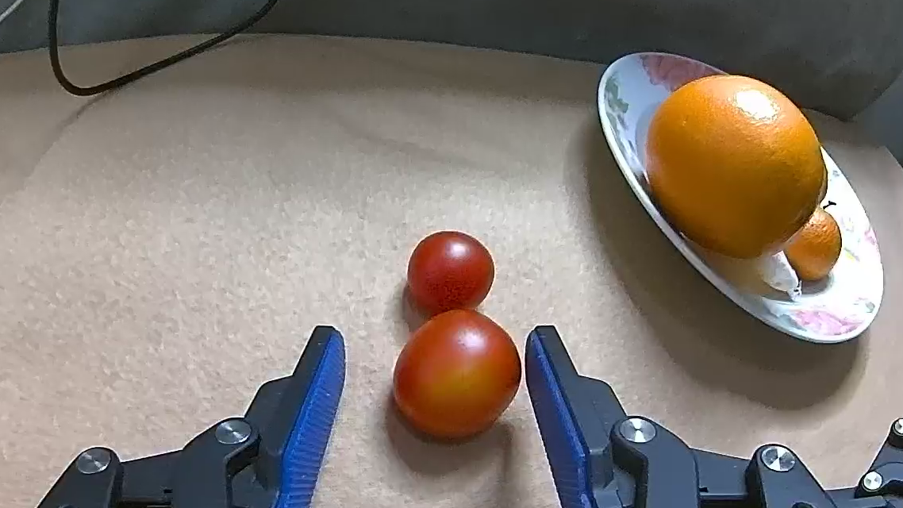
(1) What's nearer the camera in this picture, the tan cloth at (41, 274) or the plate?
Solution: tan cloth
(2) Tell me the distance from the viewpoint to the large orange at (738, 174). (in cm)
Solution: 12.7
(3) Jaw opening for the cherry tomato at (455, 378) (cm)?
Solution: 3.3
